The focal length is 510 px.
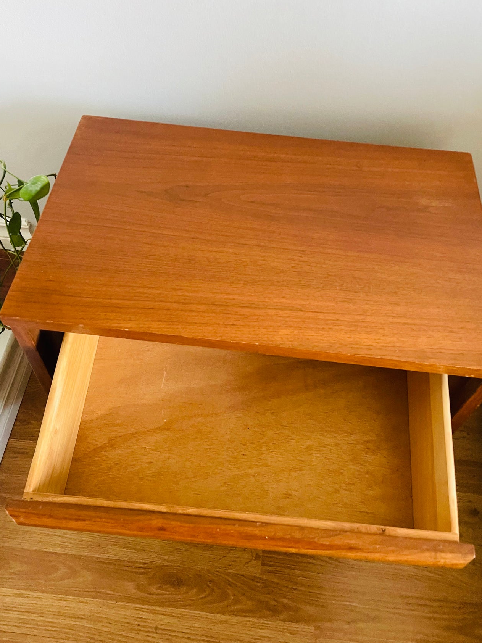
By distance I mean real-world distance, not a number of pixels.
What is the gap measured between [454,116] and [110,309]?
630 mm

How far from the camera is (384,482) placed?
31.4 inches

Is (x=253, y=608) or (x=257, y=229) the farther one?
(x=253, y=608)

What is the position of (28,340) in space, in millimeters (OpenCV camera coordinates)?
(-282, 25, 678)

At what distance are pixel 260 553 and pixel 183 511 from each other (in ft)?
1.53

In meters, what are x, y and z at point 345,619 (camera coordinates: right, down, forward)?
(0.19, 0.54, 0.95)

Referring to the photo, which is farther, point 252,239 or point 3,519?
point 3,519

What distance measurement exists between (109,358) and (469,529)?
77 centimetres

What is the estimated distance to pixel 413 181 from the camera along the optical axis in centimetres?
77

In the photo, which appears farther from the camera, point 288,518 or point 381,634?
point 381,634

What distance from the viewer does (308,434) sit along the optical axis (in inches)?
32.7

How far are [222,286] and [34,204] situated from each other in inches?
15.0

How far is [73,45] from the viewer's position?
77 centimetres

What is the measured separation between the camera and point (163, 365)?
0.87 meters

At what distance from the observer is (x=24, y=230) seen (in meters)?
1.15

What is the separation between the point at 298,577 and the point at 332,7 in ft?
3.14

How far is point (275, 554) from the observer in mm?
1007

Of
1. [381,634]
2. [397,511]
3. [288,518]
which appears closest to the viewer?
[288,518]

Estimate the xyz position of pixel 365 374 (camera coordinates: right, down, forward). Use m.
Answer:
(0.21, 0.09, 0.88)

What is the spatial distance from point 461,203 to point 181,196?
406 mm

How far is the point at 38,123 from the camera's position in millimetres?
903

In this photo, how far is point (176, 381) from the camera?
86cm

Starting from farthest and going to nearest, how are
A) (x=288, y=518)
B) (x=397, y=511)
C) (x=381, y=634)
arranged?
(x=381, y=634)
(x=397, y=511)
(x=288, y=518)
